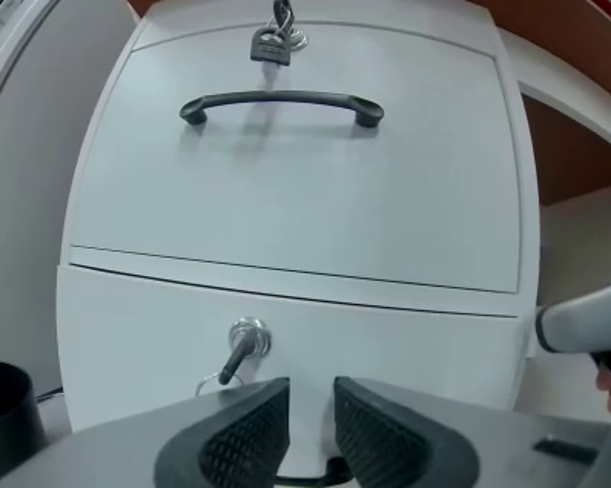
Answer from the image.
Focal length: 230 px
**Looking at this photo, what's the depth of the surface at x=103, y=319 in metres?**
About 0.118 metres

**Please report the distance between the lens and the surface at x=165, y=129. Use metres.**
About 0.130 metres

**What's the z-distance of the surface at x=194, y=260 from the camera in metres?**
About 0.118 metres

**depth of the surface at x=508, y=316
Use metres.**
About 0.101 metres

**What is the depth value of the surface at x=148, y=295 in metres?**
About 0.117 metres

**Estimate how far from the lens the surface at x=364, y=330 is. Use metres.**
About 0.107 metres

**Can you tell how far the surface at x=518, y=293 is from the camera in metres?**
About 0.102 metres

